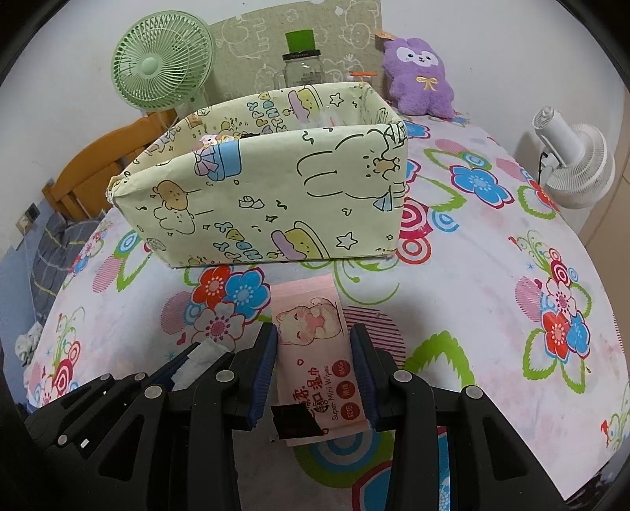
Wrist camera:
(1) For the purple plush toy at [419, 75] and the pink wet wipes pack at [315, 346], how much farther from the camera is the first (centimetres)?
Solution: roughly 20.2 centimeters
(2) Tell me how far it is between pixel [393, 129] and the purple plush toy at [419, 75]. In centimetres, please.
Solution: roughly 41.4 centimeters
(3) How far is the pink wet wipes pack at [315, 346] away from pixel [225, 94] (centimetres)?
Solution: roughly 64.2 centimeters
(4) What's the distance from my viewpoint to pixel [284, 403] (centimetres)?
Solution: roughly 10.1 centimeters
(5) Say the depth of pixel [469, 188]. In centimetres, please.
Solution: roughly 21.0 centimeters
